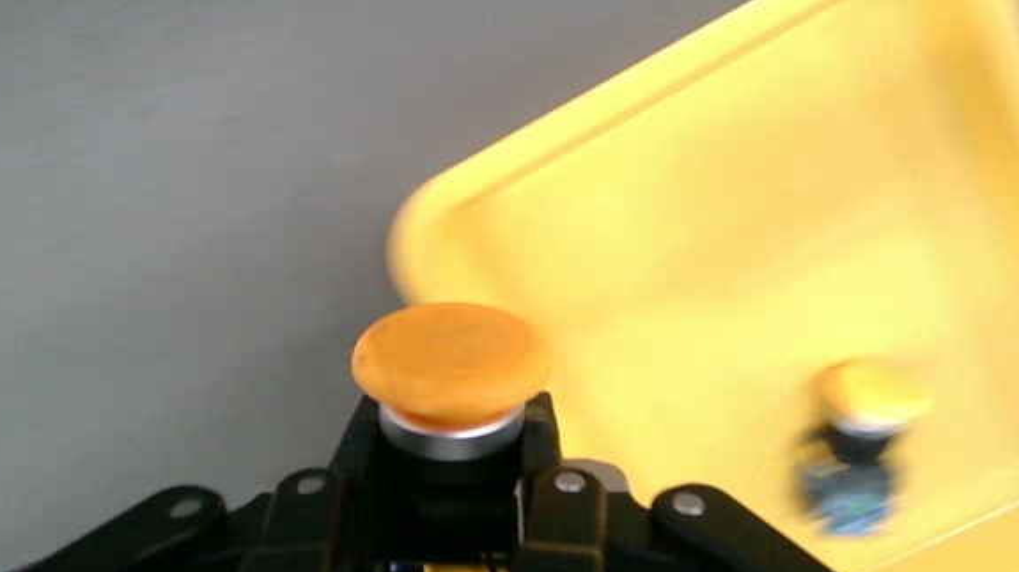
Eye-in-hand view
Q1. Moving the yellow tray at pixel column 803, row 192 which way, left or right, would make it more off-centre in the picture?
A1. right

Q2. If this photo were flipped top to bottom, which half would the part of the yellow tray at pixel column 803, row 192 appear in, left or right?
A2. right

